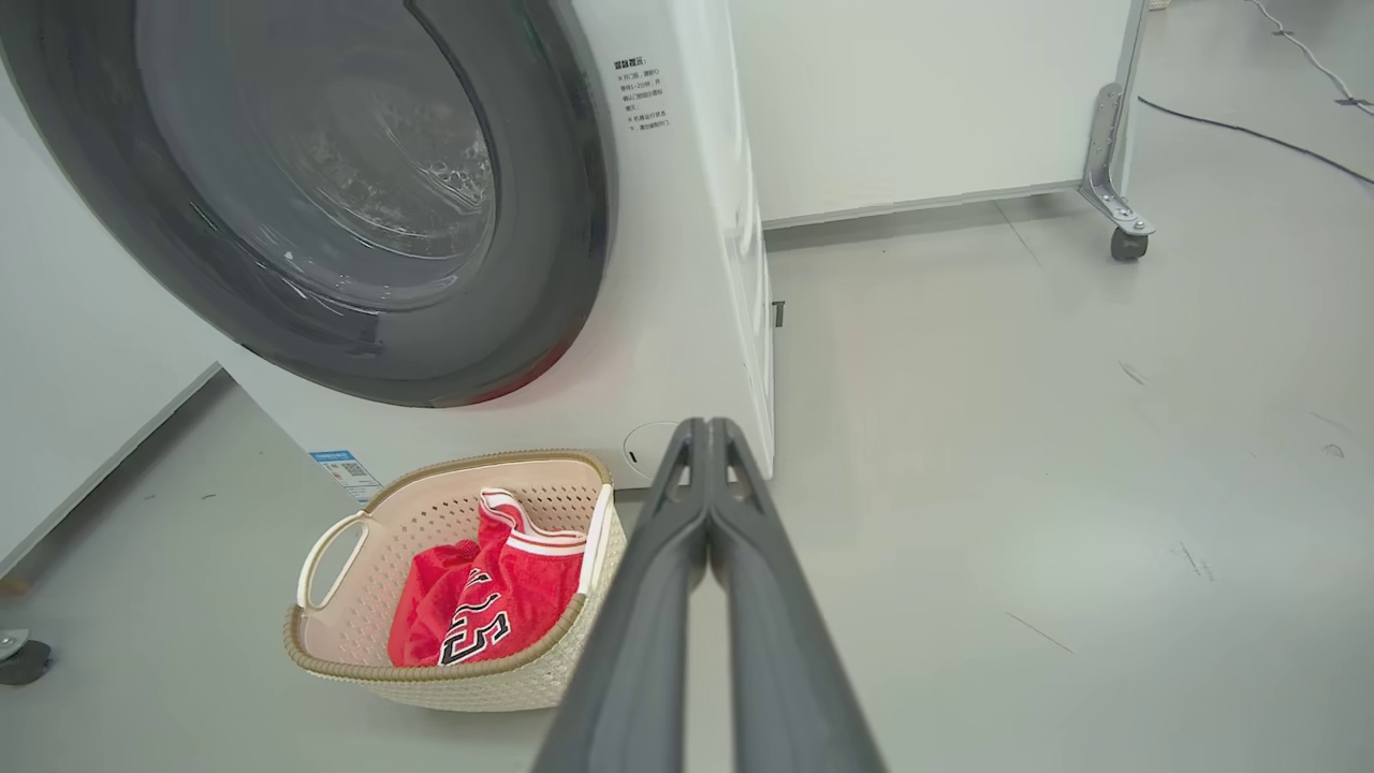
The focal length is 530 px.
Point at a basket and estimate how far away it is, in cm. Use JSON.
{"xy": [417, 516], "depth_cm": 58.6}
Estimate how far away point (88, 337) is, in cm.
96.1
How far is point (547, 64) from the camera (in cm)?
32.1
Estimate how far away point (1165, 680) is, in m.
0.395
